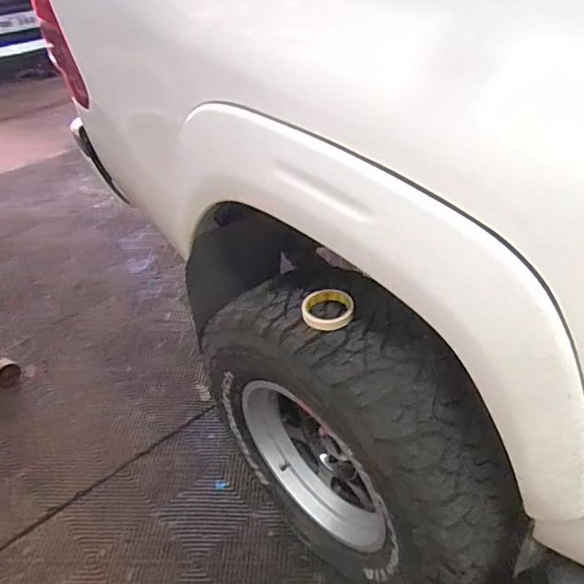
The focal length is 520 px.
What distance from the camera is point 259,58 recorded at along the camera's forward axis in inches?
50.93

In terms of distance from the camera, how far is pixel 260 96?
1.453 meters

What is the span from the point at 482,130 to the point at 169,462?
1306 mm

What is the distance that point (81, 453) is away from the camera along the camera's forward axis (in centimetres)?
159.0

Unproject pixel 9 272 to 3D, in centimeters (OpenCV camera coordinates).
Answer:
(-110.4, -7.5, 212.2)

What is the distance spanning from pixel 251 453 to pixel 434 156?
0.929 m

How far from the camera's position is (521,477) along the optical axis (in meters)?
0.697

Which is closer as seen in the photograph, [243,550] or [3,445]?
[243,550]

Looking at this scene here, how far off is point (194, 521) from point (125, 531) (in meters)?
0.181

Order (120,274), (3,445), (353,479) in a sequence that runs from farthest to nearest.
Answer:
1. (120,274)
2. (3,445)
3. (353,479)

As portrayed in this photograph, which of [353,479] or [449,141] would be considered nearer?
[449,141]

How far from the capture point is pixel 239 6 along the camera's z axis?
3.624 feet

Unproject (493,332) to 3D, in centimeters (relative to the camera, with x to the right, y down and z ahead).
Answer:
(25.1, 5.0, 62.7)

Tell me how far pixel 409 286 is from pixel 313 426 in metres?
0.659

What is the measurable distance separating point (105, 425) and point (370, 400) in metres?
1.111

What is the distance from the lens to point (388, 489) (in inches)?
34.76

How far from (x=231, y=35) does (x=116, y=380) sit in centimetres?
115.8

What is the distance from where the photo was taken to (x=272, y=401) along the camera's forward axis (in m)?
1.280

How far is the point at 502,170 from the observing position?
665mm

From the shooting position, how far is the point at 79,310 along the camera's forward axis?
2.009 m

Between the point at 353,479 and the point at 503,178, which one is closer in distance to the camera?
the point at 503,178

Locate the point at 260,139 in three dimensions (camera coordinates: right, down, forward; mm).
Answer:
(-46, -231, 800)

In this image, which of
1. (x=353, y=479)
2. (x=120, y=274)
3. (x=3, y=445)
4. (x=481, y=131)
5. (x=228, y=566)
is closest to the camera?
(x=481, y=131)
